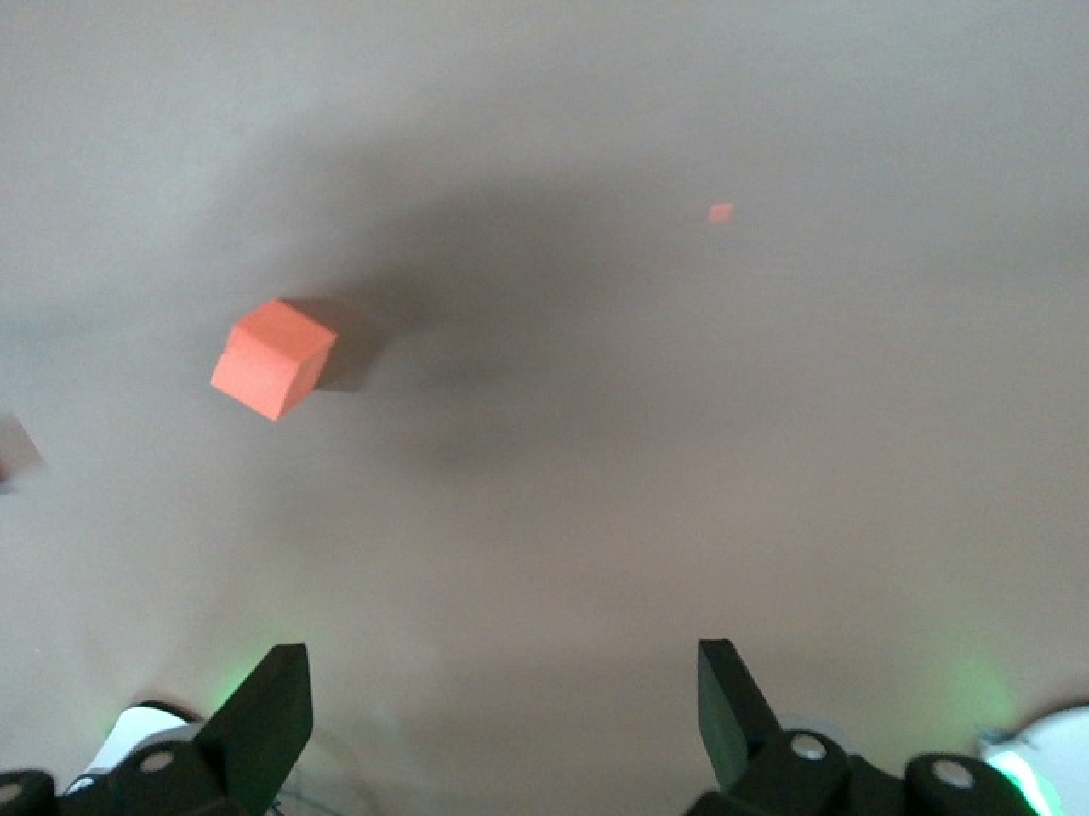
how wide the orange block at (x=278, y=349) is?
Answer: ~7.9 cm
